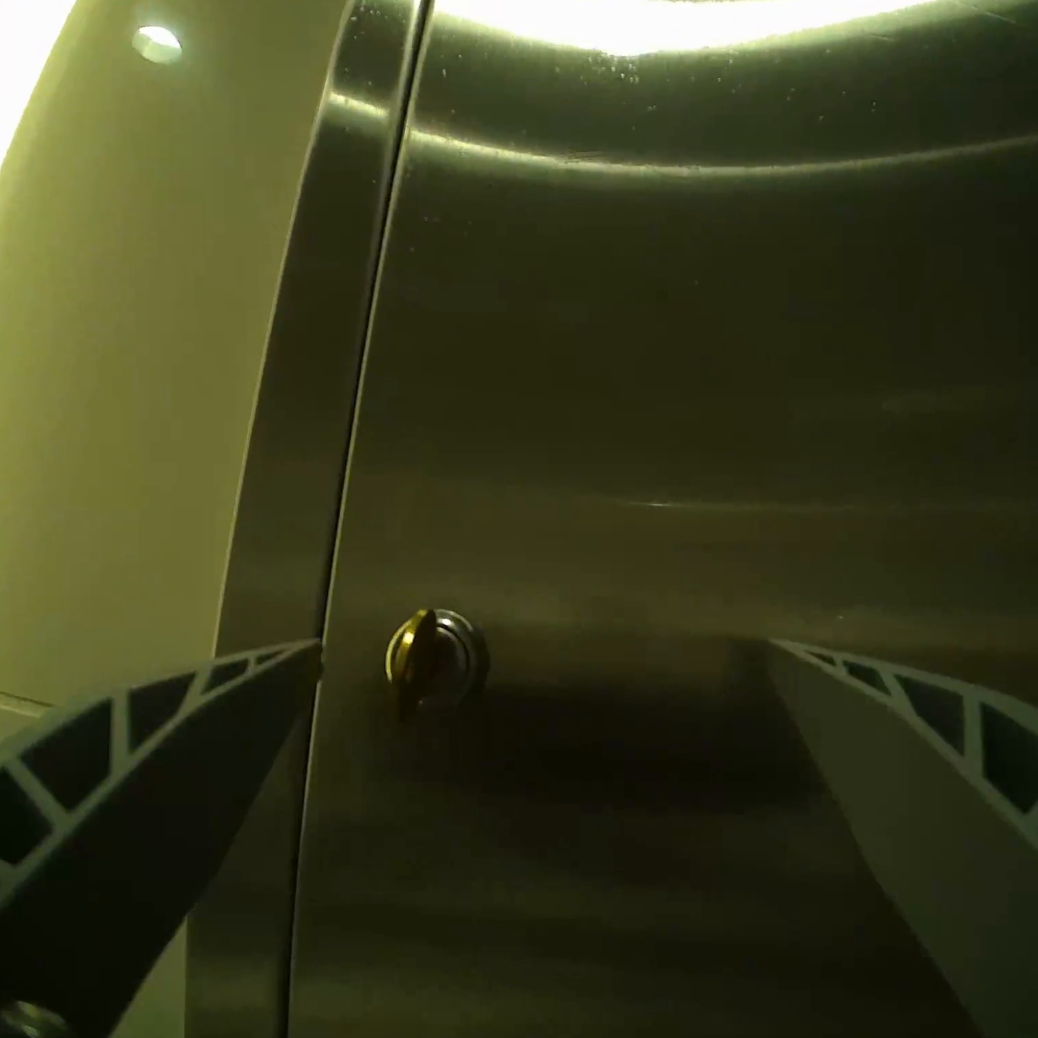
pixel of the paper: not visible
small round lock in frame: yes
